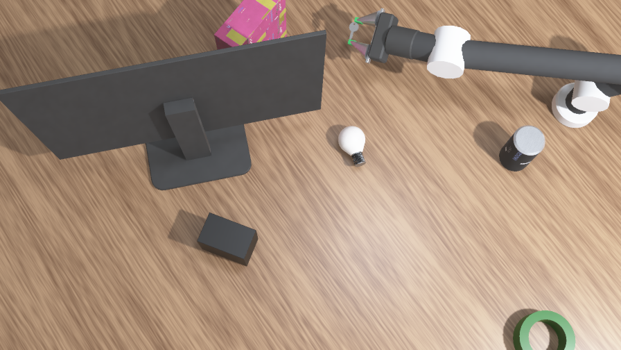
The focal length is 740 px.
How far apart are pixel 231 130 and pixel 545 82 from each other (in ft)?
2.376

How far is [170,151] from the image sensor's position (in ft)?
5.300

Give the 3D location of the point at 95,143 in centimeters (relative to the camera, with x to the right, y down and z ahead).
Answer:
(-43.0, -6.3, 147.7)

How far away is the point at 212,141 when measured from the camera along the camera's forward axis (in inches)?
63.91

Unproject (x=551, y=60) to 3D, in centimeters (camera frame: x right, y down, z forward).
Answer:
(47.3, -22.4, 144.6)

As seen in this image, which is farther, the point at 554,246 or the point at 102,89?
the point at 554,246

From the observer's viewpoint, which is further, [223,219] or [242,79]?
[223,219]

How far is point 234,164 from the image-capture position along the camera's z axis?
1.609 metres

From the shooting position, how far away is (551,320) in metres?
1.487

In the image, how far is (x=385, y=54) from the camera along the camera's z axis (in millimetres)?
1557

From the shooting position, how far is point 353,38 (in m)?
1.711

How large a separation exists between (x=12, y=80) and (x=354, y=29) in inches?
30.70

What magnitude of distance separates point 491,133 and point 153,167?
0.753 m

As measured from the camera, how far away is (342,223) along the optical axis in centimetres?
158.5

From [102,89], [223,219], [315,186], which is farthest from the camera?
[315,186]

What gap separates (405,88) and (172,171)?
1.820 ft

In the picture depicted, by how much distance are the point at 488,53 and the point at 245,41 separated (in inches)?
19.13

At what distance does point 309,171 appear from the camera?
1617mm

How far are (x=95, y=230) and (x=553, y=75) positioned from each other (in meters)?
0.998

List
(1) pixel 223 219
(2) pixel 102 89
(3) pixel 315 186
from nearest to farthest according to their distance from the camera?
(2) pixel 102 89, (1) pixel 223 219, (3) pixel 315 186

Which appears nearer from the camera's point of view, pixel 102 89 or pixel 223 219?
pixel 102 89

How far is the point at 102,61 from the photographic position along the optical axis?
1.685 m

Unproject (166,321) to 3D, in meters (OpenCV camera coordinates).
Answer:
(-0.297, 0.303, 1.520)
